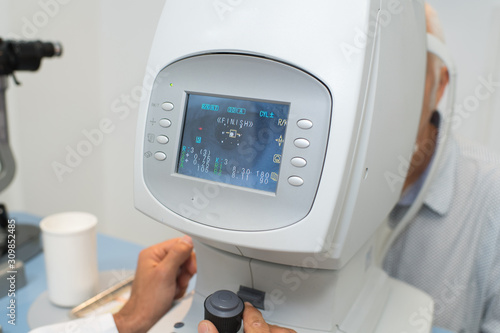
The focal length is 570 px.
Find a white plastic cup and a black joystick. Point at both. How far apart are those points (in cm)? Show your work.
White plastic cup: pixel (70, 257), depth ≈ 87.0 cm
Black joystick: pixel (224, 311), depth ≈ 58.6 cm
Difference in the image plane ≈ 25.0 cm
Depth difference = 87.0 - 58.6 = 28.4 cm
Distance = sqrt(difference in the image plane^2 + depth difference^2) = sqrt(25.0^2 + 28.4^2) = 37.8 cm
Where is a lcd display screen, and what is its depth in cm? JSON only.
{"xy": [233, 141], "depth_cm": 61.0}
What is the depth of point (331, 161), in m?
0.561
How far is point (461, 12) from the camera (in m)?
1.269
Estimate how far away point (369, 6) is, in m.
0.568
